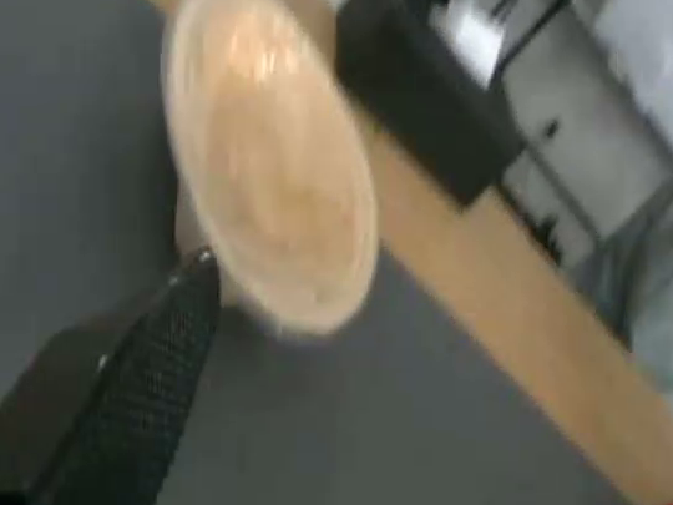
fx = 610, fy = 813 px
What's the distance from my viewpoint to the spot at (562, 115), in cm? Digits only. 283.4
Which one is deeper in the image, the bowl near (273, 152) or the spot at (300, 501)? bowl near (273, 152)
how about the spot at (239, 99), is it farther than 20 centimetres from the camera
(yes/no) yes
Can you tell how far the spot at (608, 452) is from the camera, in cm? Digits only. 66.6
